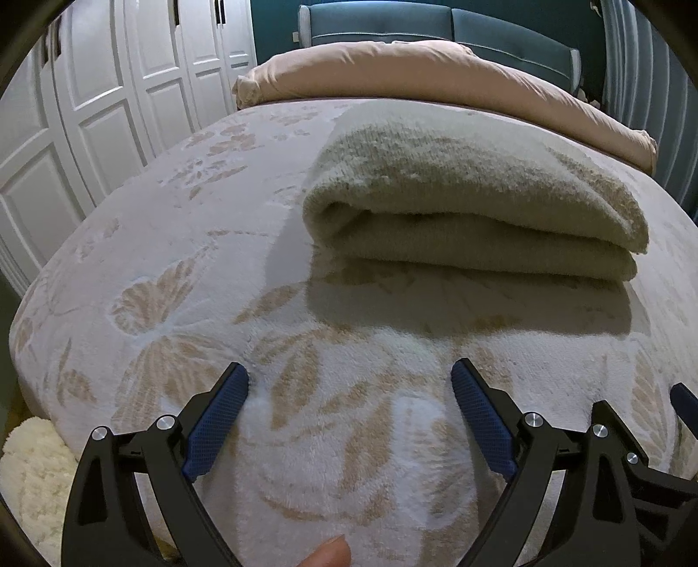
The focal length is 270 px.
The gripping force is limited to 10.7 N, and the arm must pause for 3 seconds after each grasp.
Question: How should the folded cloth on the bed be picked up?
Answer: Grasp all its layers together and lift gently.

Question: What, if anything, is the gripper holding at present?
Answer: The gripper is not holding anything.

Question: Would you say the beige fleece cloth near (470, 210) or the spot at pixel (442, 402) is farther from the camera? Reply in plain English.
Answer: Depth comparison of the beige fleece cloth near (470, 210) and the spot at pixel (442, 402): the farther is the beige fleece cloth near (470, 210).

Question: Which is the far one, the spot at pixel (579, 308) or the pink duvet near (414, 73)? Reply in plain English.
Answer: Depth comparison of the spot at pixel (579, 308) and the pink duvet near (414, 73): the farther is the pink duvet near (414, 73).

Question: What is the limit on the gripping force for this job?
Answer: 10.7 N

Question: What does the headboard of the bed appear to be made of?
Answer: Padded upholstery, possibly leather

